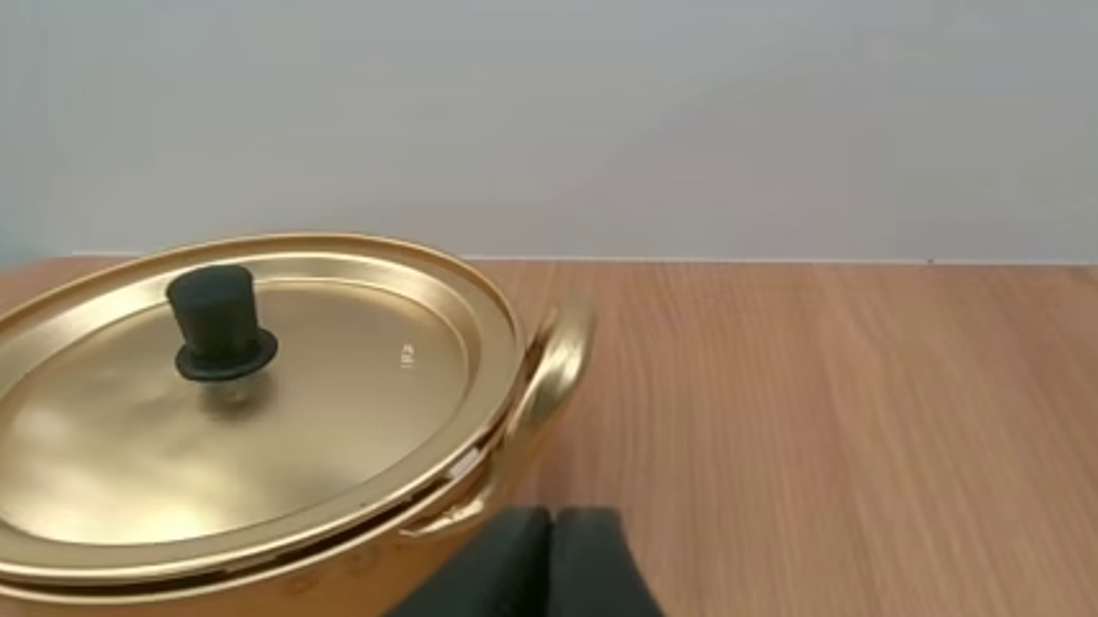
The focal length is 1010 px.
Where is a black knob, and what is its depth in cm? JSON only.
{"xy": [227, 348], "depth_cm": 28.1}
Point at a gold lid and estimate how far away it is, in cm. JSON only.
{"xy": [73, 451], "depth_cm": 25.5}
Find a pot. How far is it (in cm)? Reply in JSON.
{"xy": [204, 453], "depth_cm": 25.3}
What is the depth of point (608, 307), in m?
0.464
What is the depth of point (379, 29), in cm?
44.6
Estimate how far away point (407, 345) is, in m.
0.299
